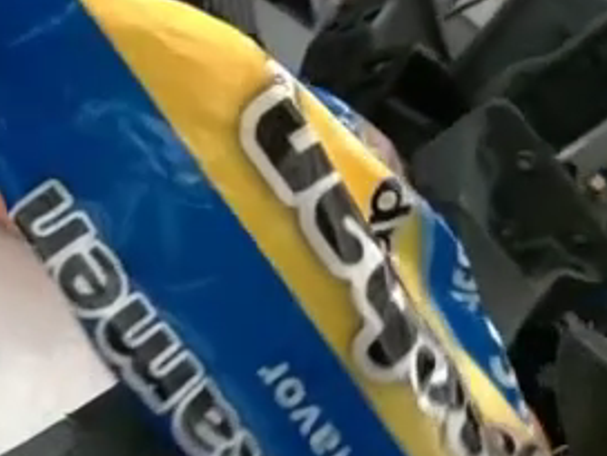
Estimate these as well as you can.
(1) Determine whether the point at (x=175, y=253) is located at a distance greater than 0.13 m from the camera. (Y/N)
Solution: N
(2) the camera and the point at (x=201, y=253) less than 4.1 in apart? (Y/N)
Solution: Y
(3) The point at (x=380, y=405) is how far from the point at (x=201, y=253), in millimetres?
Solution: My estimate is 26 mm.
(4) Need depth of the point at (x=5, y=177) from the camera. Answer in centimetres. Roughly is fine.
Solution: About 8 cm.
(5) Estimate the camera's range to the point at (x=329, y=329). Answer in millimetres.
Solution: Approximately 80 mm.
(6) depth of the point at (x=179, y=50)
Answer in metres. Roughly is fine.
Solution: It's roughly 0.08 m from the lens.
